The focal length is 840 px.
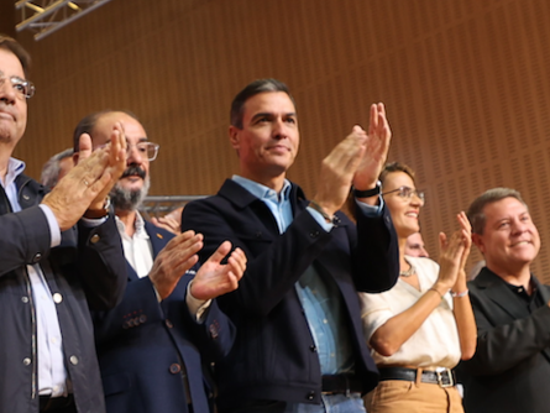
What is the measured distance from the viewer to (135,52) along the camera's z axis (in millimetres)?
8360

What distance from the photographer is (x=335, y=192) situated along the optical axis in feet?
7.44

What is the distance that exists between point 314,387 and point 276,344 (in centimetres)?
15

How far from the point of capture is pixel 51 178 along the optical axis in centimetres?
319

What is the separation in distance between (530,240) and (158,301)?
6.07 feet

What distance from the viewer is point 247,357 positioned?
2.22 m

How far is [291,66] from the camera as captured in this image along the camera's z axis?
737 centimetres

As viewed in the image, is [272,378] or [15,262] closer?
[15,262]

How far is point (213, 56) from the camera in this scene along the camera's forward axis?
7.84 metres

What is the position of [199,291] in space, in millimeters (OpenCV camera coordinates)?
(-194, 218, 2151)

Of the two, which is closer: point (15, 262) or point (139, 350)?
point (15, 262)

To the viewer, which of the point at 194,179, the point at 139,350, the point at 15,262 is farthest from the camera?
the point at 194,179

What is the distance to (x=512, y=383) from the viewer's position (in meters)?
3.12

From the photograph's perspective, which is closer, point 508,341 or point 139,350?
point 139,350

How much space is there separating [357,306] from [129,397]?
72cm

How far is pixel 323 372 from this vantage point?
89.0 inches

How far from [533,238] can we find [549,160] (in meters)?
2.79

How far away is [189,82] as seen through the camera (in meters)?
7.92

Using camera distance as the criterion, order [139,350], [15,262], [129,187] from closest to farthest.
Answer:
[15,262] → [139,350] → [129,187]

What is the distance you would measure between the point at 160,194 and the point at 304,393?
5.97m

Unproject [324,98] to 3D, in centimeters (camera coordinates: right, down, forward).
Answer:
(42, -92, 717)

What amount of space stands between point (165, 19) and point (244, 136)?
19.3 feet

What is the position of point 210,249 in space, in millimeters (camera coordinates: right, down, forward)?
(-186, 124, 2425)
